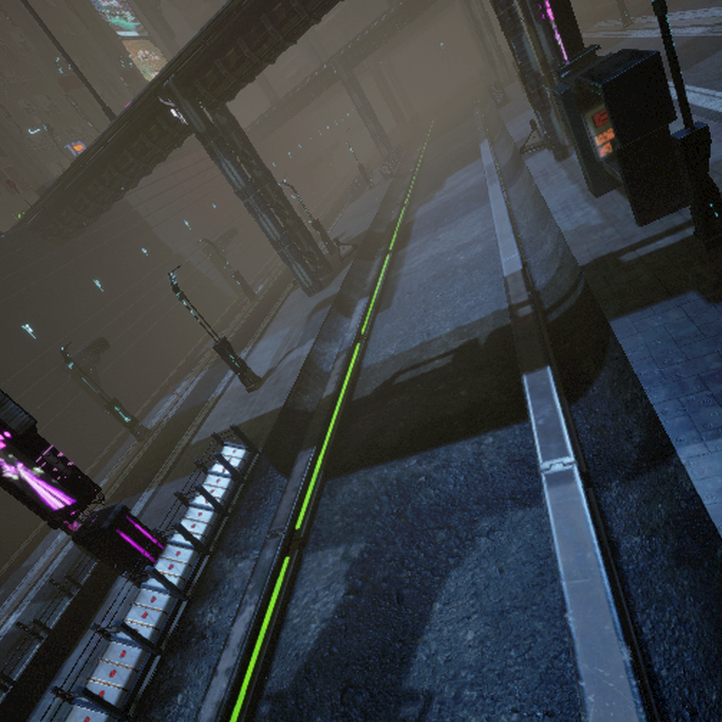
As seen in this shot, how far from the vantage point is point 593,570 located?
6551 mm

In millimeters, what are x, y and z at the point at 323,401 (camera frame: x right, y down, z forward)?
(-1306, 1400, 15456)

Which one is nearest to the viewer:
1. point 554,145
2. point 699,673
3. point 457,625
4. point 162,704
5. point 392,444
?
point 699,673

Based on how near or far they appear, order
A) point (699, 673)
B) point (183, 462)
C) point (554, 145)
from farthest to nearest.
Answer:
point (554, 145) > point (183, 462) > point (699, 673)

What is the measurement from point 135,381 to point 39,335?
6.00m

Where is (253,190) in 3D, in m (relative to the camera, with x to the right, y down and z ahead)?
(-5.47, -8.50, 23.13)

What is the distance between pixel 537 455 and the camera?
28.7ft

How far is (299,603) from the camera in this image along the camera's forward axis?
32.3 ft

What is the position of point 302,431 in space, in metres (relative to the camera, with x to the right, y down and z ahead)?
(-2.04, 2.43, 15.46)

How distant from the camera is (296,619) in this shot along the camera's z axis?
9527 mm

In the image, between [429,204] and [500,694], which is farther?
[429,204]

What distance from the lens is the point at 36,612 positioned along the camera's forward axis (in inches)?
541

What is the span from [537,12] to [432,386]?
48.6ft

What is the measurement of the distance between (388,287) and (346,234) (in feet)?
42.5

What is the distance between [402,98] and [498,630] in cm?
8935

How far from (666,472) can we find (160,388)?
28.3 meters

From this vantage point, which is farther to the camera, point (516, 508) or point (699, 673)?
point (516, 508)

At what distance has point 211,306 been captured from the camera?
1484 inches

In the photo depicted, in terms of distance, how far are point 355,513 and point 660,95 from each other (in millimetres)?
11486

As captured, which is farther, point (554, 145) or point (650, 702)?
point (554, 145)

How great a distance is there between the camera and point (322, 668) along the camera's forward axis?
326 inches

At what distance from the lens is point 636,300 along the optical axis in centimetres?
1027

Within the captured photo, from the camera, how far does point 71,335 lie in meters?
25.7
